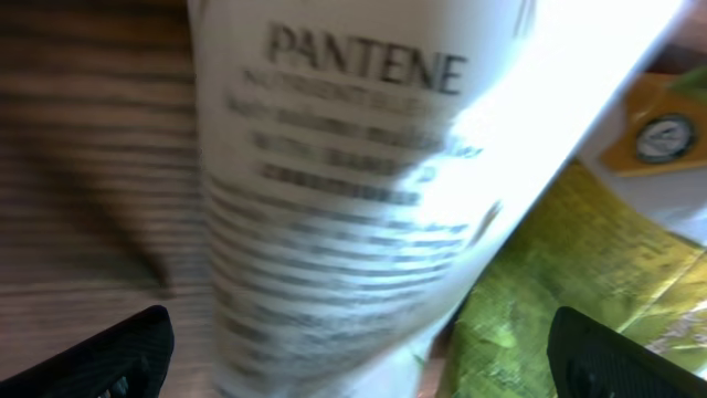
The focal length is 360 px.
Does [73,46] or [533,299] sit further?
[533,299]

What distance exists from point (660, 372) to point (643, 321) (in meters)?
0.016

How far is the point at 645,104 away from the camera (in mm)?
68

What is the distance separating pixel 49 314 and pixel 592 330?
0.139m

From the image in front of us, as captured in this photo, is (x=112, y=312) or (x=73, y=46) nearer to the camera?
(x=73, y=46)

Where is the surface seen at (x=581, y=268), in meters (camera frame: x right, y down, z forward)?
(0.053, 0.016, 0.083)

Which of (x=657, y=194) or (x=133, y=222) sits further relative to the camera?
(x=133, y=222)

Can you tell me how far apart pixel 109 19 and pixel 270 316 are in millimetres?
67

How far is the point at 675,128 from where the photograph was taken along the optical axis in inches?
2.53

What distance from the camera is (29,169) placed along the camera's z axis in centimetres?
7.7

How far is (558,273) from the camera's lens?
8.9 centimetres

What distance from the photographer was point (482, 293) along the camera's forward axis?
115 millimetres

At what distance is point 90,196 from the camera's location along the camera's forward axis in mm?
82

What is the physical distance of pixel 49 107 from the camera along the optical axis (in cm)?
7.1

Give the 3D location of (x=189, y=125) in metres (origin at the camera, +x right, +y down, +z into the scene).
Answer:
(-0.036, -0.016, 0.077)

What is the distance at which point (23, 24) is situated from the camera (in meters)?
0.062

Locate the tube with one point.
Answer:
(354, 166)
